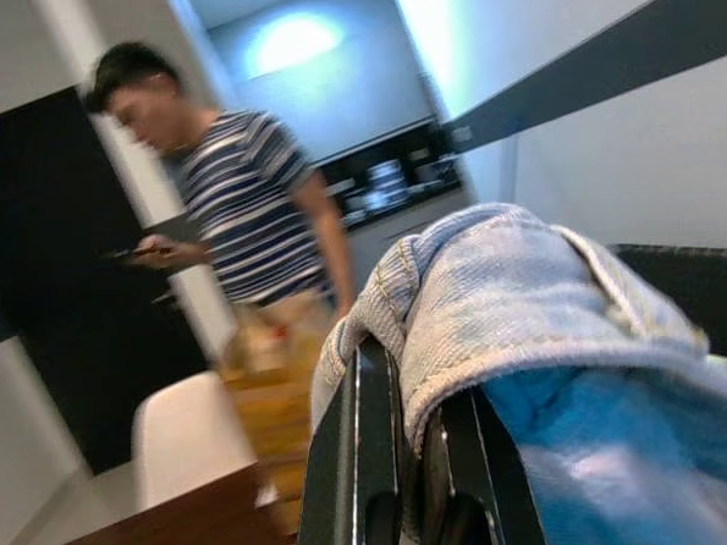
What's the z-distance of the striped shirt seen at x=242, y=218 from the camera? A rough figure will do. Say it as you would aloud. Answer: one hundred thirty-two centimetres
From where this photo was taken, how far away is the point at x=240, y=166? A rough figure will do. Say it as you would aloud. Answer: one hundred thirty-one centimetres
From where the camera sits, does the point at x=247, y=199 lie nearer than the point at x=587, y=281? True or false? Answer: false
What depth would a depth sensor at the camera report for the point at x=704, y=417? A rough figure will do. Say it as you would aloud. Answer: ten centimetres
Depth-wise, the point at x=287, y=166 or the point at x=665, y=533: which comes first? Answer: the point at x=665, y=533
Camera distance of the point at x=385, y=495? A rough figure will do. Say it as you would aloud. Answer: seven centimetres
